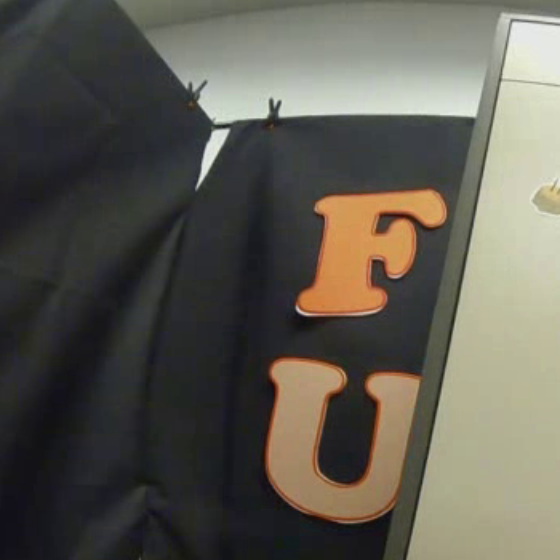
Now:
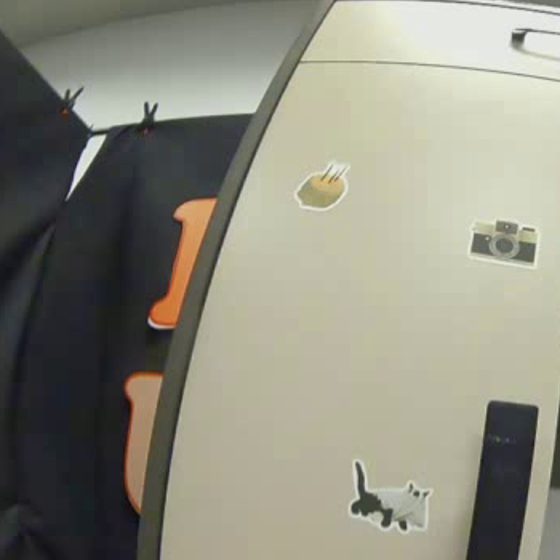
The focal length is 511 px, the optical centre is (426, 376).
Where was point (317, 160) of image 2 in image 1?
[544, 172]
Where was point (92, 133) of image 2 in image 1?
[215, 126]
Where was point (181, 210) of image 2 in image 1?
[322, 205]
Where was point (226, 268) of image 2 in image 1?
[476, 262]
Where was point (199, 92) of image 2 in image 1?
[316, 91]
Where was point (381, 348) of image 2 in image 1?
out of view
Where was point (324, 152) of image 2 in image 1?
[548, 166]
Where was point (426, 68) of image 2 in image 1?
out of view
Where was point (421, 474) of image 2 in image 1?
out of view
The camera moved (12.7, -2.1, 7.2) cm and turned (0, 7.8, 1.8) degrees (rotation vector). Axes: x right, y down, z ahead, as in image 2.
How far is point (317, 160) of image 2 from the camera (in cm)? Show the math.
Same point in image 1: (544, 172)
Lens distortion: too large to triangulate
Estimated depth ≈ 36.5 cm
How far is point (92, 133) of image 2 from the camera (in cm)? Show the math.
Same point in image 1: (215, 126)
Lens distortion: too large to triangulate
Estimated depth ≈ 96.9 cm
